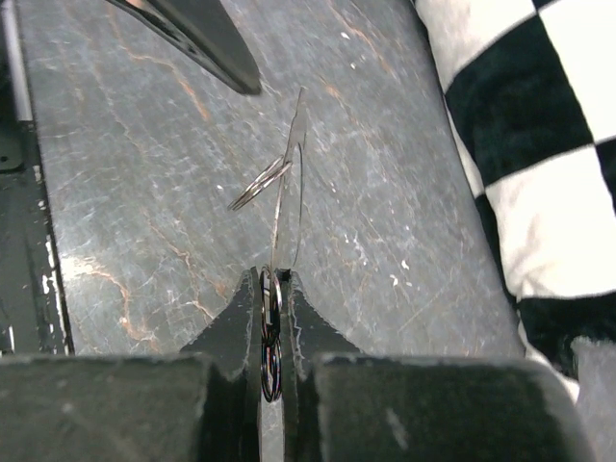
At what distance from the camera does the spot at (341,316) appear? Answer in m.

0.439

Find the depth of the spot at (313,116). Answer in m.

0.500

Looking at this photo, what's the depth of the spot at (440,68)? Answer in m.

0.569

How far is the spot at (448,51) from where the picture was taken? Answer in m.

0.536

Please tell me whether the spot at (218,227) or the spot at (381,169) is farther from the camera.

spot at (381,169)

How far away does the spot at (372,31) sit from the point where this was shot? Answer in m.

0.580

